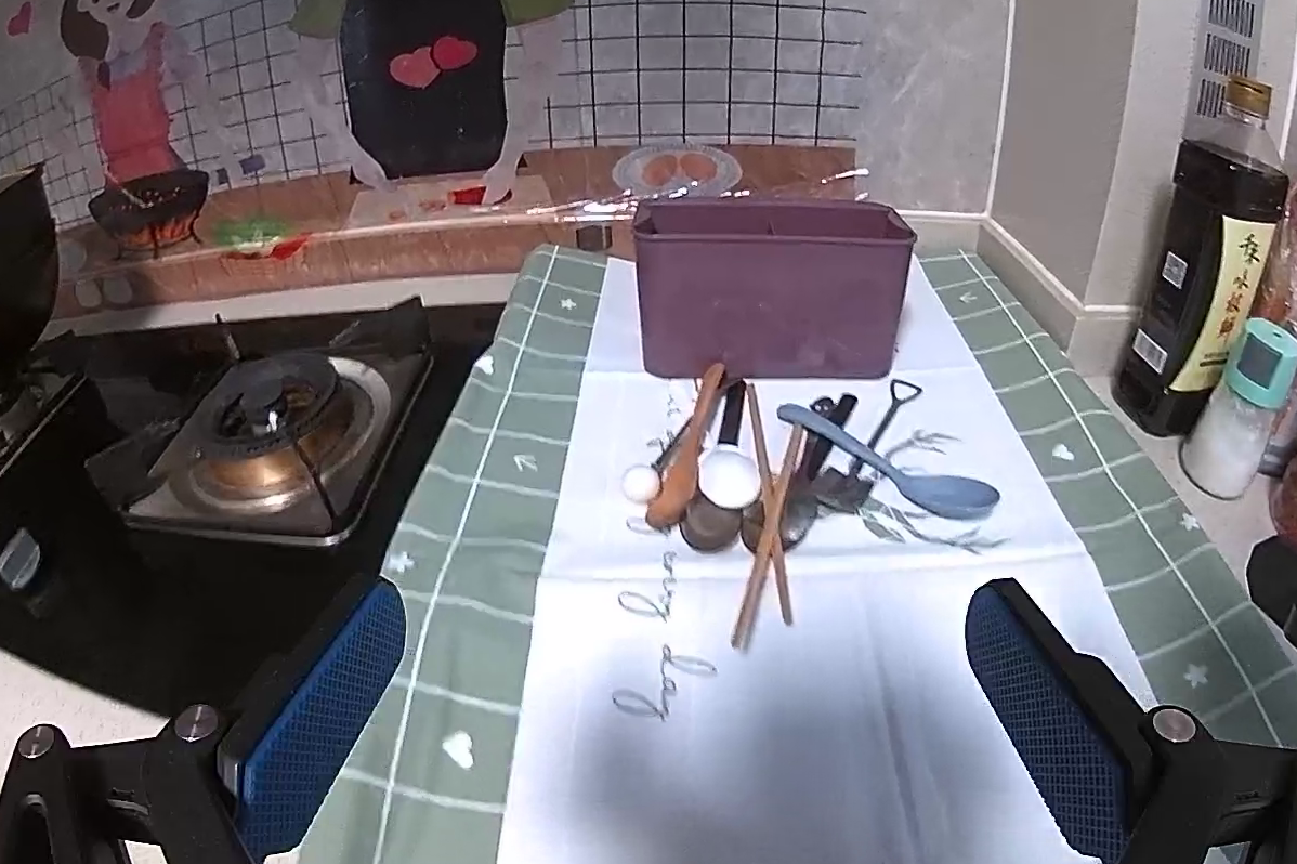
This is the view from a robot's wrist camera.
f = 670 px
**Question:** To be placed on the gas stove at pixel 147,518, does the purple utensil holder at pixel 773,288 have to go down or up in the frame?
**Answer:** down

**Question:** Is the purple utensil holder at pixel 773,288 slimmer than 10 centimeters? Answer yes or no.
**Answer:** no

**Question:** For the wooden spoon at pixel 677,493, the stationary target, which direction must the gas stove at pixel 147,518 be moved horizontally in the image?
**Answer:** right

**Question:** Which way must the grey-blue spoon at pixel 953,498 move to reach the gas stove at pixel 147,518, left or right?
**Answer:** left

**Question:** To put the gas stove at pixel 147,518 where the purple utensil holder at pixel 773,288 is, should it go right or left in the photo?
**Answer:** right

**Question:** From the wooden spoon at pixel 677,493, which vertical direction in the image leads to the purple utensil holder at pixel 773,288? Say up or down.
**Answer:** up

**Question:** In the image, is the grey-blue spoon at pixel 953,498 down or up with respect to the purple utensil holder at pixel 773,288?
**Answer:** down

